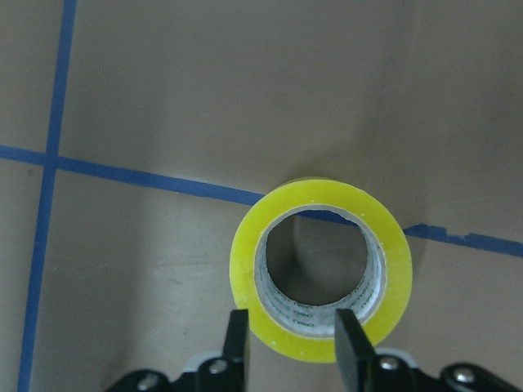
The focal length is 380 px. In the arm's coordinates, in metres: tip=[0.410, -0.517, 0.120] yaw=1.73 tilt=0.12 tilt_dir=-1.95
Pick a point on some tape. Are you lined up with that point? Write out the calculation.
Tape: at (295, 328)
Where the gripper would land: (297, 270)
Gap right in the picture ≈ -0.001 m
Gap up in the picture ≈ -0.026 m
Picture right, in the arm's axes = (cos(yaw), sin(yaw)) = (cos(1.73), sin(1.73)) = (-0.159, 0.987)
Picture up, in the arm's axes = (-sin(yaw), cos(yaw)) = (-0.987, -0.159)
Move = gap right × picture right + gap up × picture up = -0.001 × (-0.159, 0.987) + (-0.026) × (-0.987, -0.159) = (0.026, 0.003) m
Goal = tip + move = (0.410, -0.517) + (0.026, 0.003) = (0.436, -0.514) m
Distance to move = √(0.026² + 0.003²) = 0.026 m
Lined up (within 0.02 m)? 0.026 ≥ 0.02, so no
